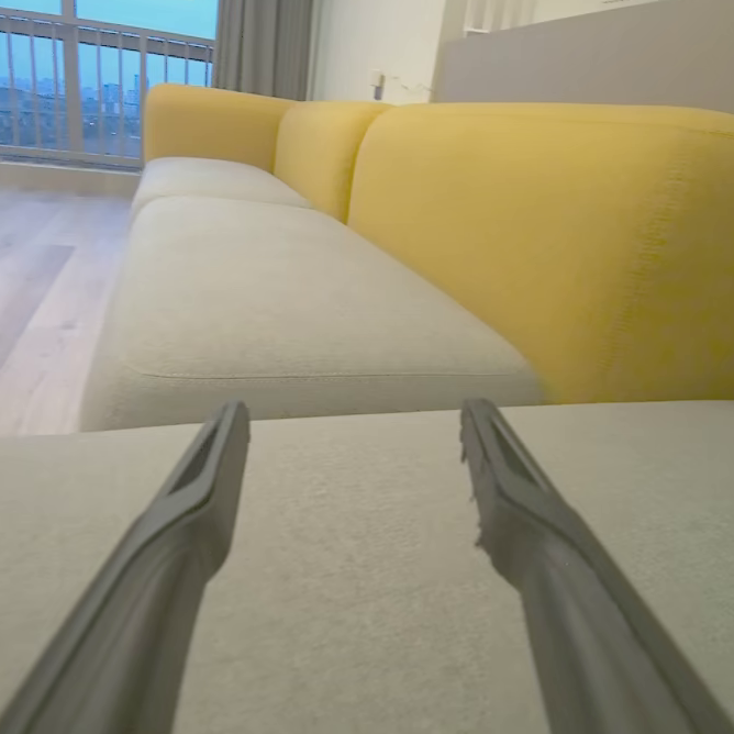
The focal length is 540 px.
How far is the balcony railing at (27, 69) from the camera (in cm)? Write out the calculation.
Physical span ~ 86.7 cm
Edges: (17, 158), (35, 12)
Span in pixels = sqrt((35 - 17)**2 + (158 - 12)**2) = 147 px
Depth = focal length * physical span / span in pixels = 540 * 86.7 / 147 = 318.5 cm
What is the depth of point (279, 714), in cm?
20.7
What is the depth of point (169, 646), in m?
0.067
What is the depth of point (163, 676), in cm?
6.4
